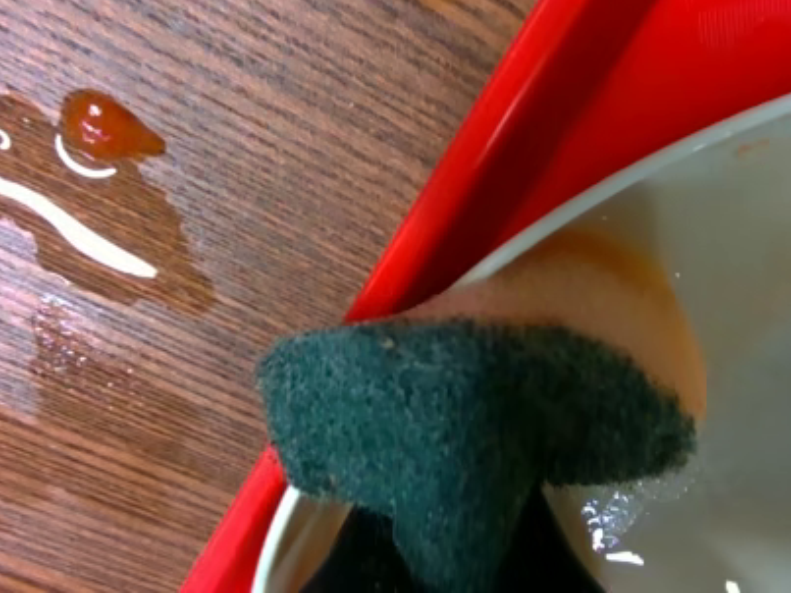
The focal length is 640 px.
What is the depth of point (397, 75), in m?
0.081
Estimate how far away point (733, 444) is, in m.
0.097
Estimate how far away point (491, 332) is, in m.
0.068
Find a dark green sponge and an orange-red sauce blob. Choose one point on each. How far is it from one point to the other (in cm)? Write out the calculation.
Dark green sponge: at (436, 415), depth: about 6.6 cm
Orange-red sauce blob: at (105, 130), depth: about 8.3 cm
Difference in the image plane: about 5.5 cm
Depth difference = 8.3 - 6.6 = 1.7 cm
Straight-line distance = sqrt(difference in the image plane^2 + depth difference^2) = sqrt(5.5^2 + 1.7^2) = 5.8 cm
